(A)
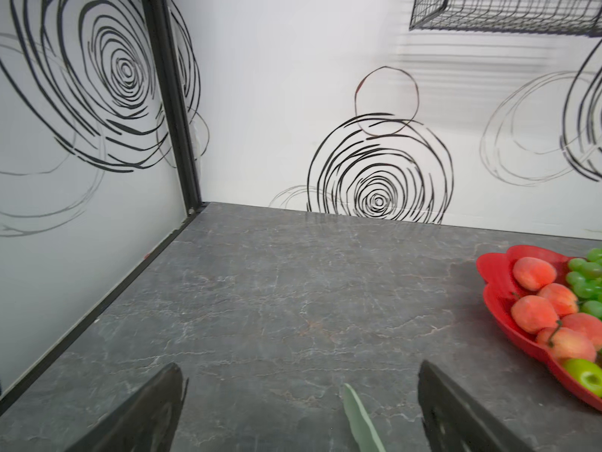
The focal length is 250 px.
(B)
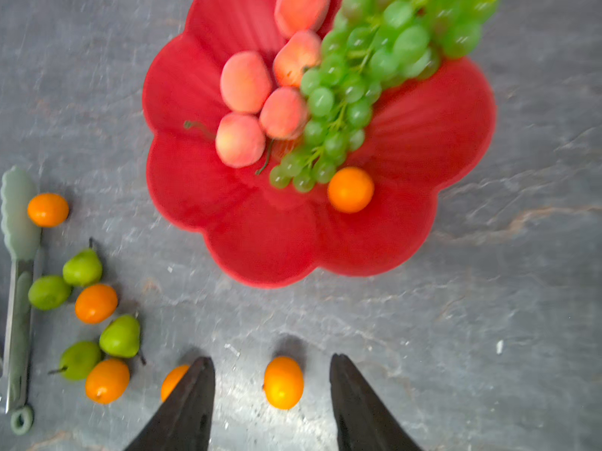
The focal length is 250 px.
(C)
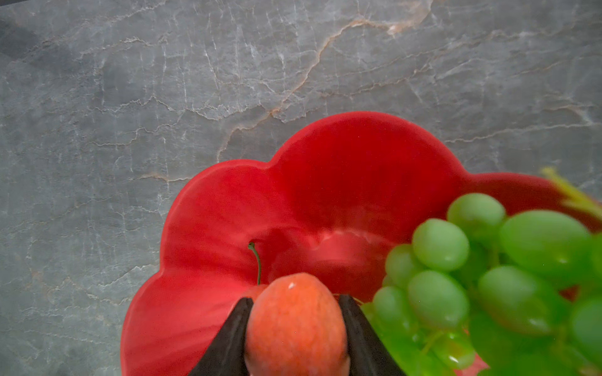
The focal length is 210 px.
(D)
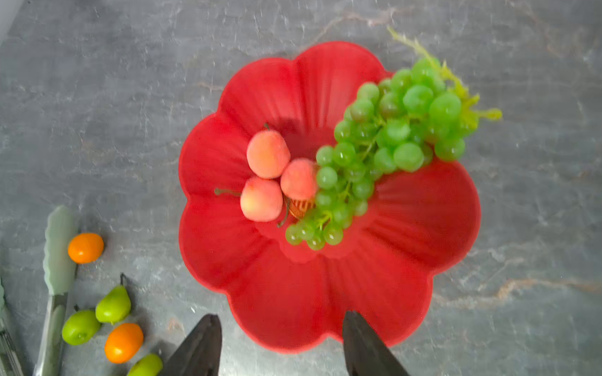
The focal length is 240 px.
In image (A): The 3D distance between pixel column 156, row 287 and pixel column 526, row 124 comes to 68.8 cm.
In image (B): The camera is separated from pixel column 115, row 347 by 20.1 cm.
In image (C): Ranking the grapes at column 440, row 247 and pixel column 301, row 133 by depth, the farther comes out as pixel column 301, row 133.
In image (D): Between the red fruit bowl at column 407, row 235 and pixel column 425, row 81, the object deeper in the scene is the red fruit bowl at column 407, row 235.
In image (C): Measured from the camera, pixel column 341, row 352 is 7.1 cm away.
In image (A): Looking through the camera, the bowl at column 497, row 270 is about 35.3 cm away.
